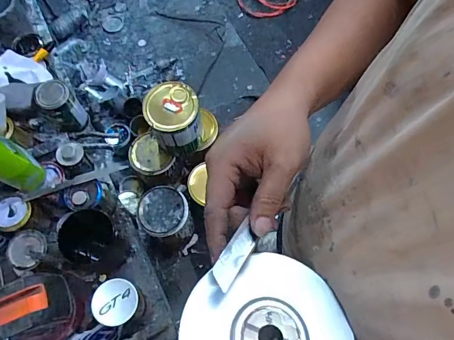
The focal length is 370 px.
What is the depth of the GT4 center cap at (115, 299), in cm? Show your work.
Endpoints: (115, 278), (115, 326)
Actual span ~ 8.3 cm
Span in pixels = 326 - 278 = 48 px
Distance from the camera = focal length * actual span / span in pixels = 370 * 8.3 / 48 = 64.0 cm
